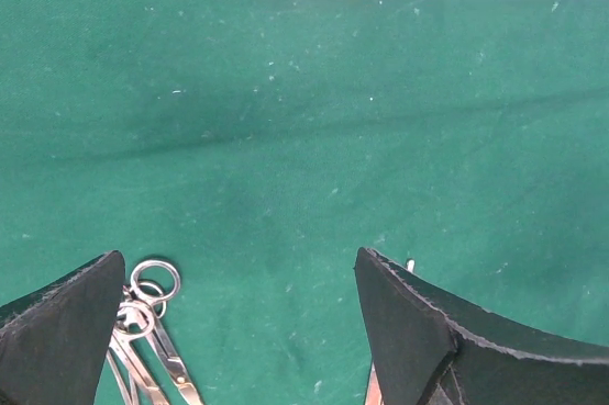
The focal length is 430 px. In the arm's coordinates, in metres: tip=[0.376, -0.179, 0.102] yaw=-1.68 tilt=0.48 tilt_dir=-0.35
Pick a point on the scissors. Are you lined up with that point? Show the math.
Scissors: at (148, 292)
Going straight down, the gripper lands at: (227, 171)
Error right in the picture: about -0.046 m
Error up in the picture: about -0.072 m
Picture right, in the arm's axes = (cos(yaw), sin(yaw)) = (cos(-1.68), sin(-1.68)) = (-0.109, -0.994)
Picture up, in the arm's axes = (-sin(yaw), cos(yaw)) = (0.994, -0.109)
Move = error right * picture right + error up * picture up = -0.046 * (-0.109, -0.994) + (-0.072) * (0.994, -0.109) = (-0.067, 0.054) m
Target = tip + move = (0.376, -0.179) + (-0.067, 0.054) = (0.309, -0.125) m
Length of the move = sqrt((-0.067)^2 + 0.054^2) = 0.086 m
Lined up (within 0.02 m)? 0.086 >= 0.02, so no
